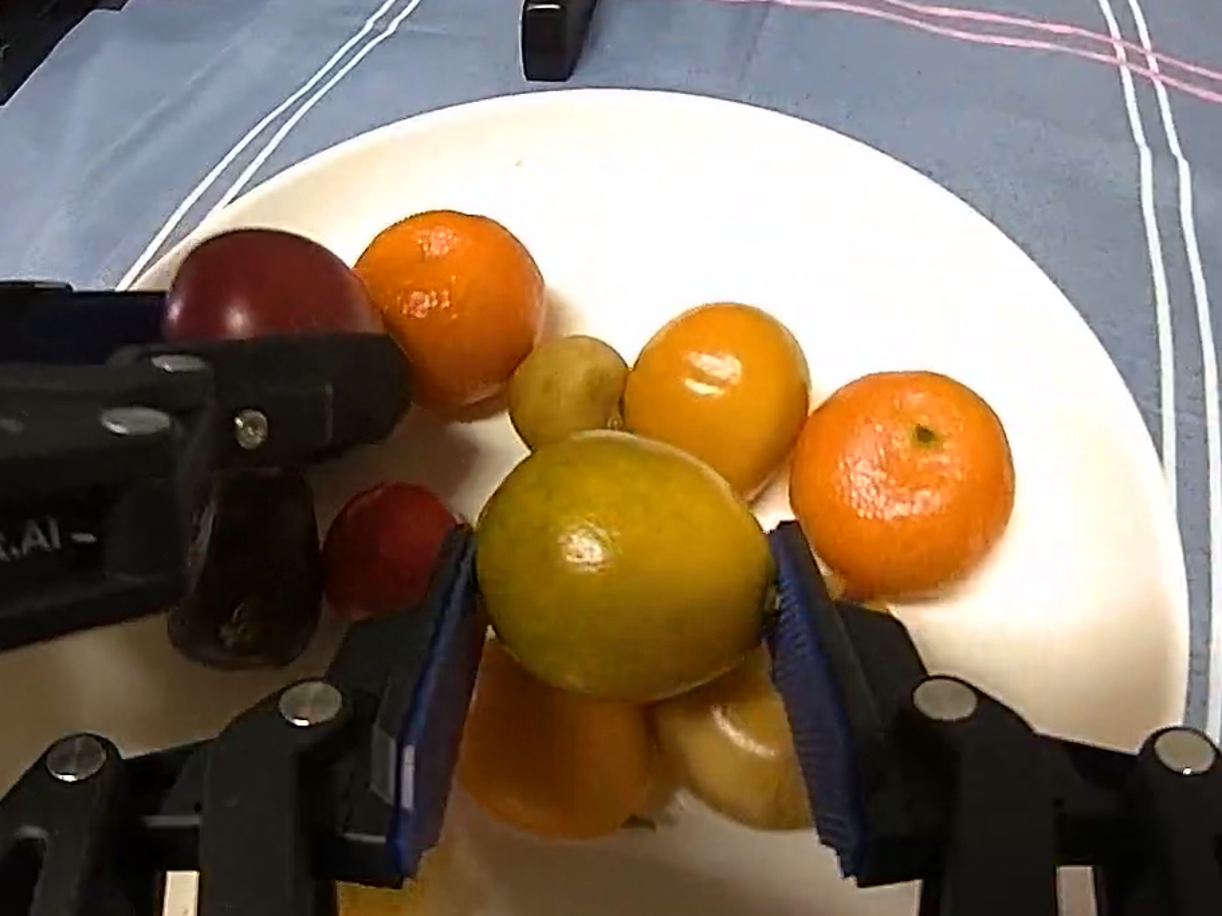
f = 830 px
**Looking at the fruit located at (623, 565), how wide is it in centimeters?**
4.0 centimetres

